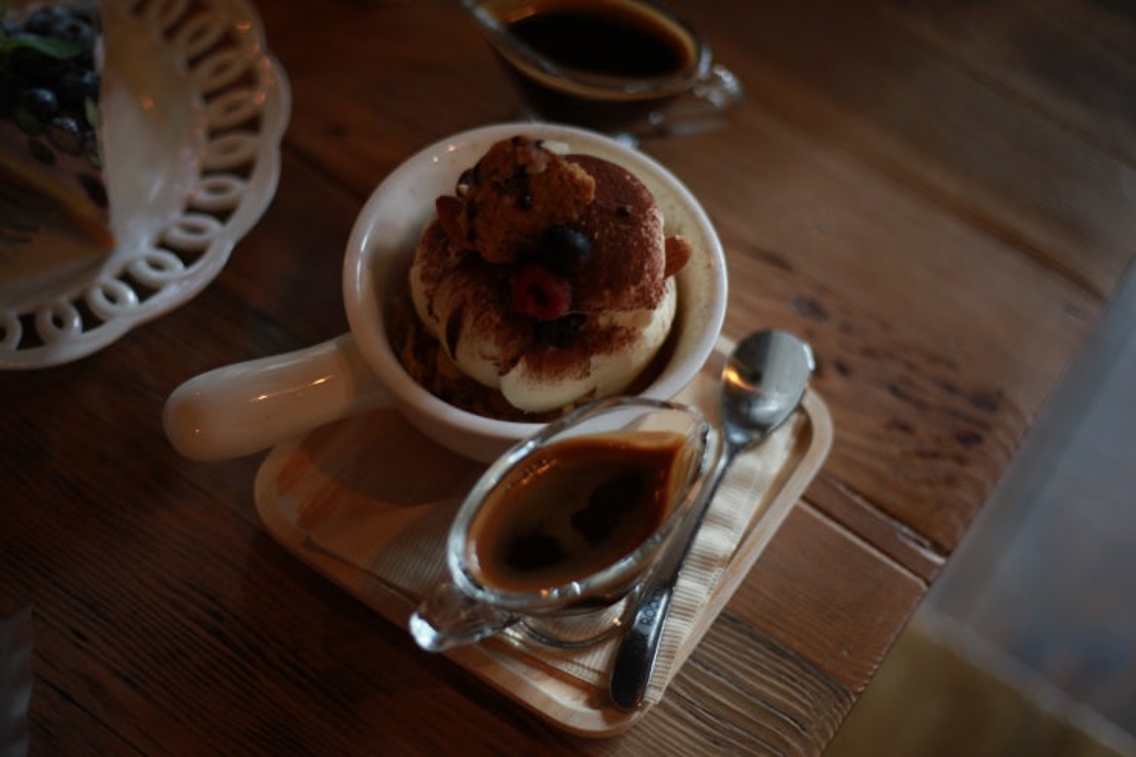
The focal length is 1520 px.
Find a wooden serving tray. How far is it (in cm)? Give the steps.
Position in the image: (416, 496)
Edge pixels: (265, 523), (760, 551)
Apparent size = √((760 - 265)² + (551 - 523)²) = 496 px
True size ≈ 16.6 cm
Distance from the camera = focal length · true size / apparent size = 1520 · 16.6 / 496 = 50.9 cm
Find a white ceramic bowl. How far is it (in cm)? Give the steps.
Position in the image: (366, 347)
Edge pixels: (168, 425), (701, 210)
Apparent size = √((701 - 168)² + (425 - 210)²) = 575 px
True size ≈ 18.7 cm
Distance from the camera = focal length · true size / apparent size = 1520 · 18.7 / 575 = 49.4 cm
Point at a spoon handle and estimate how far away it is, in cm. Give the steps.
Position in the image: (658, 606)
Edge pixels: (618, 704), (728, 444)
Apparent size = √((728 - 618)² + (704 - 444)²) = 282 px
True size ≈ 9.0 cm
Distance from the camera = focal length · true size / apparent size = 1520 · 9.0 / 282 = 48.5 cm
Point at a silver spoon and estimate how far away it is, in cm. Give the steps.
Position in the image: (745, 422)
Edge pixels: (616, 704), (788, 334)
Apparent size = √((788 - 616)² + (704 - 334)²) = 408 px
True size ≈ 14.6 cm
Distance from the camera = focal length · true size / apparent size = 1520 · 14.6 / 408 = 54.4 cm
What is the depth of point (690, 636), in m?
0.498
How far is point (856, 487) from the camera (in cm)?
55.8
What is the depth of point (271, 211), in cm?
58.9
